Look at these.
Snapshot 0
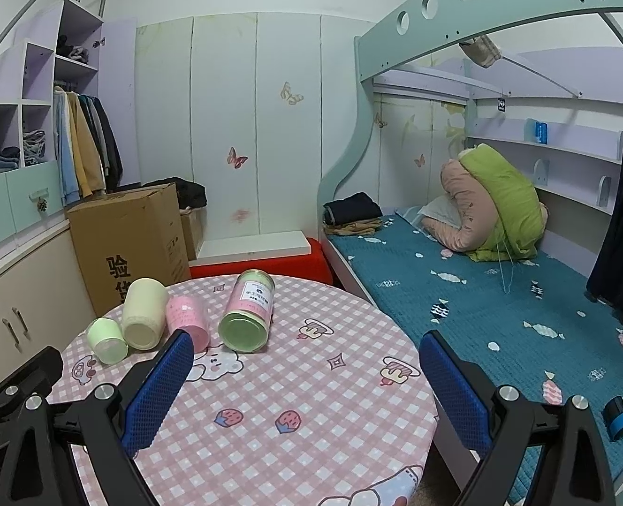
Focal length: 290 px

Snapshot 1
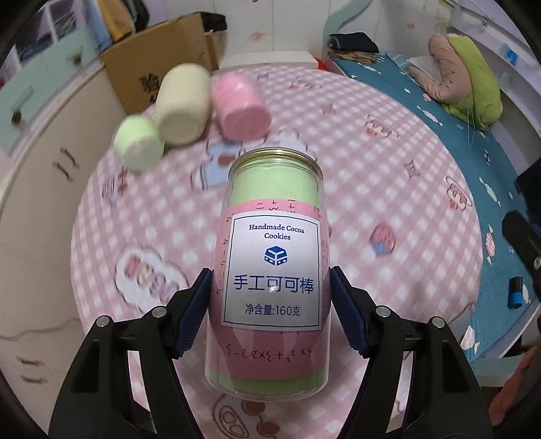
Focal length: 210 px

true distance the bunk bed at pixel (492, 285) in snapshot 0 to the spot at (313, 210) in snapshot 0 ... 117.8 cm
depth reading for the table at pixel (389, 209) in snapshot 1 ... 18.5 cm
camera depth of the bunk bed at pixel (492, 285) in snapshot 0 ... 105.9 cm
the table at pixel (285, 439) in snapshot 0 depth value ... 25.3 cm
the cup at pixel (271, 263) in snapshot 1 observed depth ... 8.6 cm
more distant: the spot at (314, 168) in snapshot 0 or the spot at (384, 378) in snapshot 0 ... The spot at (314, 168) in snapshot 0
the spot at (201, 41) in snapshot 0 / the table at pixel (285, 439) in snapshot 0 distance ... 191.3 cm
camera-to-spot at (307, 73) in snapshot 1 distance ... 32.9 cm
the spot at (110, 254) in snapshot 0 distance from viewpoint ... 98.8 cm
